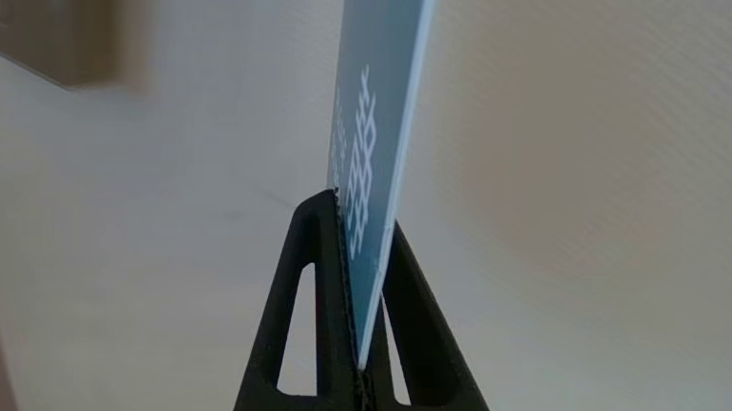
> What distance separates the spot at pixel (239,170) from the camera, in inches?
7.7 inches, roughly.
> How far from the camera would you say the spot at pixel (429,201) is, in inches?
Roughly 6.1 inches from the viewpoint.
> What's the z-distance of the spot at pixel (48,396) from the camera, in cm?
The camera is 39.0 centimetres from the spot at pixel (48,396).
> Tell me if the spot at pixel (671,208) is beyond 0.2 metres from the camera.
No.
